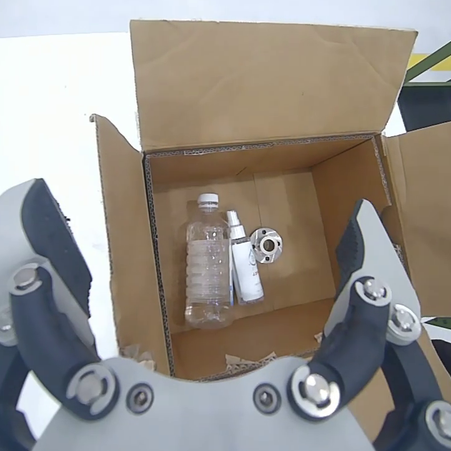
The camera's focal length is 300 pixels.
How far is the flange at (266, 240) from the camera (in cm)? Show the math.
Physical size ≈ 5.7 cm
Edges: (262, 227), (273, 262)
Apparent size = sqrt((273 - 262)^2 + (262 - 227)^2) = 37 px
Distance = focal length * physical size / apparent size = 300 * 5.7 / 37 = 46.2 cm
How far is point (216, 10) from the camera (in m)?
1.271
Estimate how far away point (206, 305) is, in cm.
39.8
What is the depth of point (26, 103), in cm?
44.0
